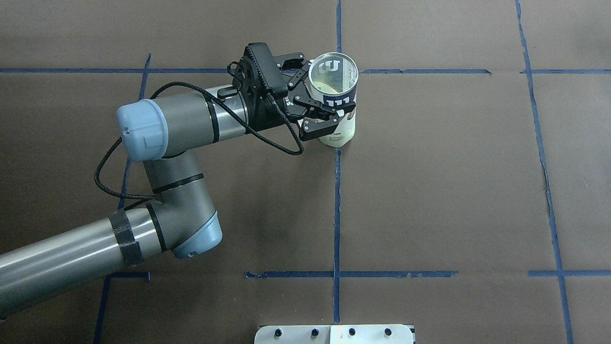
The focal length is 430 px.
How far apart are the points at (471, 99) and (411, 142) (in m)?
0.157
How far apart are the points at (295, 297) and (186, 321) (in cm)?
18.8
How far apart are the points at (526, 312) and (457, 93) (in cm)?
42.0
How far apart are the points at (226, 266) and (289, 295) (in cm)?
12.3
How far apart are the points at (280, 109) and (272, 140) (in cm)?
24.8
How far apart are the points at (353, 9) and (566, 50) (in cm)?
46.8
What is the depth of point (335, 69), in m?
0.716
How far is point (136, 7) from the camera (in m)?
0.945
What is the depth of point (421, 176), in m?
0.819
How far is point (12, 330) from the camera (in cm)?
71.5
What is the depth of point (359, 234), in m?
0.782
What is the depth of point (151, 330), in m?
0.718
